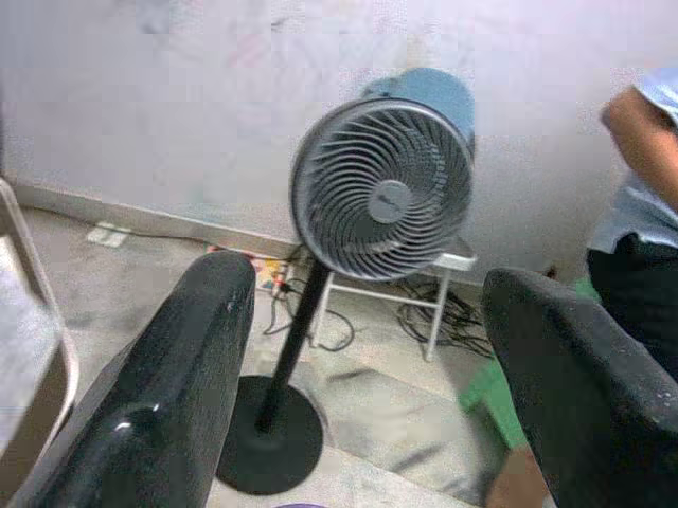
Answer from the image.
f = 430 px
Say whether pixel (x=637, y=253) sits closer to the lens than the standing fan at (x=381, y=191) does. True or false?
False.
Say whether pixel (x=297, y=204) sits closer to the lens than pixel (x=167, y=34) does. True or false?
True.
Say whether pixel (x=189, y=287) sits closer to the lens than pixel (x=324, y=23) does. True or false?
True.
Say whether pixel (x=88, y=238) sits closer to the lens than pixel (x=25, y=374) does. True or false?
False.
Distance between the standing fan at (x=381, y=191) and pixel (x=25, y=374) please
43.1 cm.
